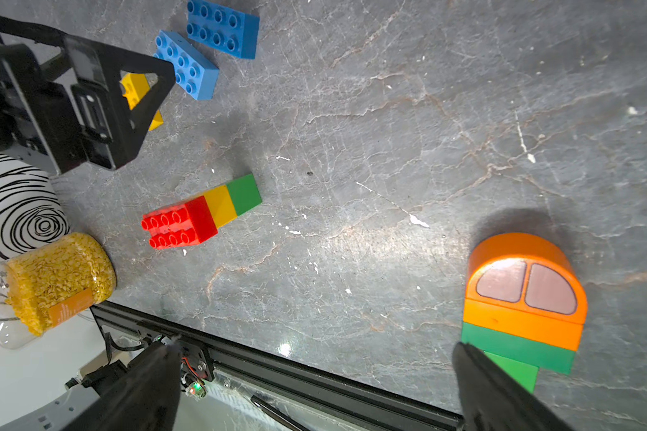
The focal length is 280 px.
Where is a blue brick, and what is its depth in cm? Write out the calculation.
Position in the image: (222, 27)
Edges: (187, 18), (257, 39)
Size in the image = √((257 - 187)² + (39 - 18)²) = 73 px
True size ≈ 6.7 cm
Distance from the camera = focal length × true size / size in the image = 280 × 6.7 / 73 = 25.7 cm
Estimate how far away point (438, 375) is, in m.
0.268
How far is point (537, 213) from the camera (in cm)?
19.0
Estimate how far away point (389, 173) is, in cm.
22.9
